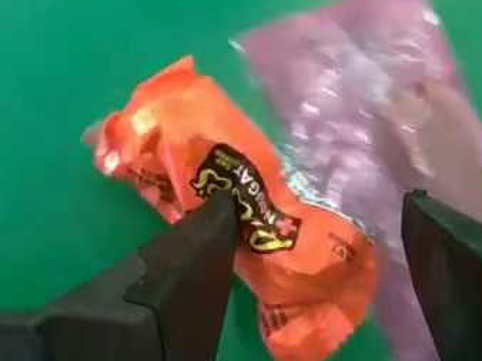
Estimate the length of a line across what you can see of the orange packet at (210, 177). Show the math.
Physical size ≈ 7.5 cm
Edge pixels: (134, 94), (350, 331)
Size in pixels = √((350 − 134)² + (331 − 94)²) = 321 px
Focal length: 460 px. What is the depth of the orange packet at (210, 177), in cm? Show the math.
Depth = focal length × physical size / size in pixels = 460 × 7.5 / 321 = 10.7 cm
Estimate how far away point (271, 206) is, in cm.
10.5
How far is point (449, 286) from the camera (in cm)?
8.2
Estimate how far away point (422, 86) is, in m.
0.148
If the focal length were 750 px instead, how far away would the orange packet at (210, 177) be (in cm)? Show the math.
Depth = focal length × physical size / size in pixels = 750 × 7.5 / 321 = 17.5 cm
